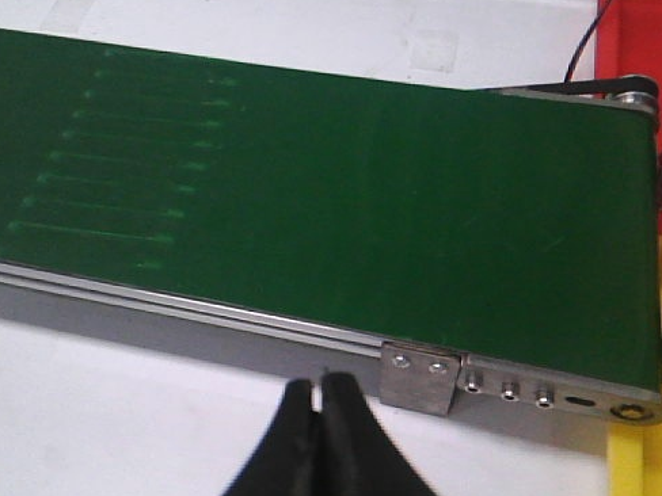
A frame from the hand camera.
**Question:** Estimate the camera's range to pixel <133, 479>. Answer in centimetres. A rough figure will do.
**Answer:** Approx. 32 centimetres.

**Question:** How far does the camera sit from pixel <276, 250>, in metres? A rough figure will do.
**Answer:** Approx. 0.30 metres.

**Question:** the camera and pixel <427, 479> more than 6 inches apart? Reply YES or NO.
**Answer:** YES.

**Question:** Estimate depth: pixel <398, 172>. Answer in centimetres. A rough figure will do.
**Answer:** Approx. 32 centimetres.

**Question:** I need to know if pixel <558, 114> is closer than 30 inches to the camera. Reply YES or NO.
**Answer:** YES.

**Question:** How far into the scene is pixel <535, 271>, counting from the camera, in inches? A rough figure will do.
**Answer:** Approx. 12 inches.

